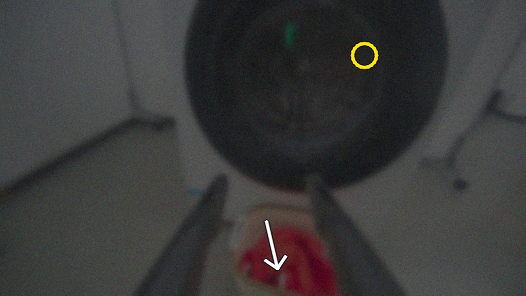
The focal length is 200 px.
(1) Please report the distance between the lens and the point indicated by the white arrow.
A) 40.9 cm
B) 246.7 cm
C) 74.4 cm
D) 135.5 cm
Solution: A)
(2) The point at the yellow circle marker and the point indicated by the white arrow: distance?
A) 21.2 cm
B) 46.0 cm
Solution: B)
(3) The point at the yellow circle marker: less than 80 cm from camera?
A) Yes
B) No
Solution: A)
